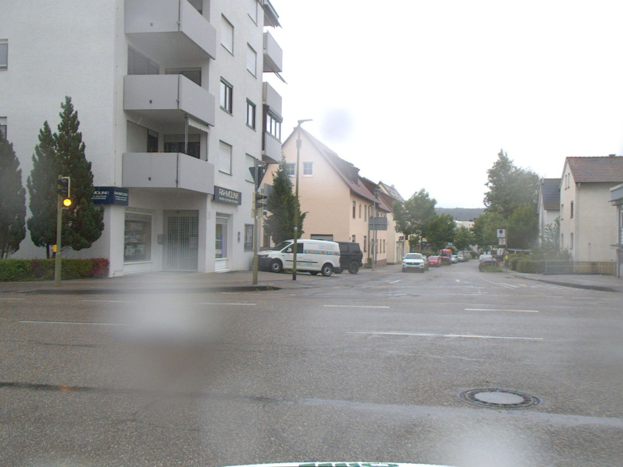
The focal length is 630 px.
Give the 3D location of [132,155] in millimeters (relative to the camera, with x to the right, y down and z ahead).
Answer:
(-6595, -2761, 23259)

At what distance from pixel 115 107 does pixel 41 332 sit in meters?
14.0

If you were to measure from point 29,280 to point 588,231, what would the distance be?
4889 centimetres

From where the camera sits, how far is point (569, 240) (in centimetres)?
5899

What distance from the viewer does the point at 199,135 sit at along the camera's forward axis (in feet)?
87.8

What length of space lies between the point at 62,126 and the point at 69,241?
481 centimetres

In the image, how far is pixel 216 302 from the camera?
47.7 feet

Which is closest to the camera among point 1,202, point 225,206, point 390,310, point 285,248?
point 390,310

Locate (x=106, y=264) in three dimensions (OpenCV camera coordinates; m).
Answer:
(-7.20, 1.03, 22.13)

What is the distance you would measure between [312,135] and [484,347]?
48.8 metres

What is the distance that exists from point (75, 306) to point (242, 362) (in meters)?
7.32

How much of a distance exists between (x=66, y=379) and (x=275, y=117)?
31428mm

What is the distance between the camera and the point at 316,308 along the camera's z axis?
42.7 feet

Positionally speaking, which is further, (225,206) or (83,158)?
(225,206)

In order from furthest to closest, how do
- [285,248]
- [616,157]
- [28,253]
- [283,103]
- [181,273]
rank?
[616,157] > [283,103] > [285,248] > [181,273] > [28,253]

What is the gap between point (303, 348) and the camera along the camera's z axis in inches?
336

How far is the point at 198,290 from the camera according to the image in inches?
751

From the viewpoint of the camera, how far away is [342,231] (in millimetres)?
51941

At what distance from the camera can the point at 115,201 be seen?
22.4 metres

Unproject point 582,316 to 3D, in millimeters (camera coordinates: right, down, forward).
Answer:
(4961, 1452, 11484)

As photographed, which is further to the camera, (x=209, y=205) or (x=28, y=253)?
(x=209, y=205)

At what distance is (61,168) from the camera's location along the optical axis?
2077 cm
